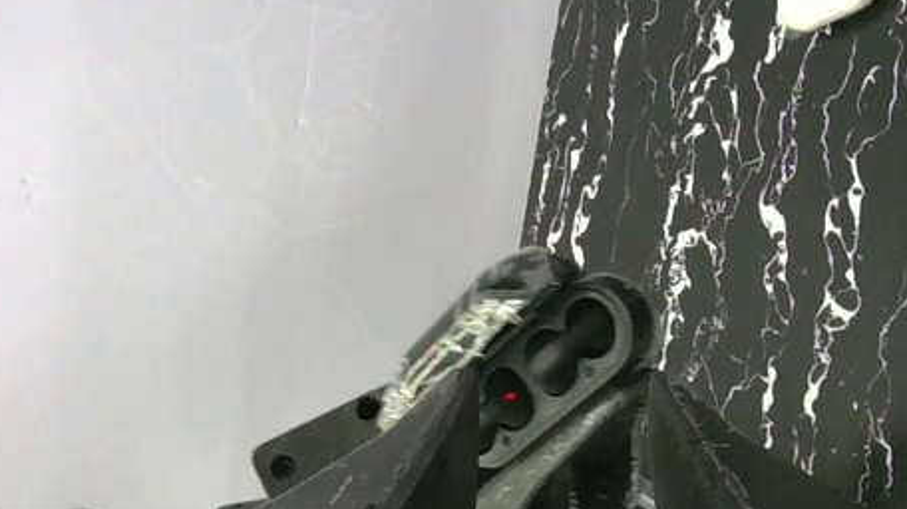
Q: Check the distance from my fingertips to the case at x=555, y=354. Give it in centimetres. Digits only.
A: 3.4
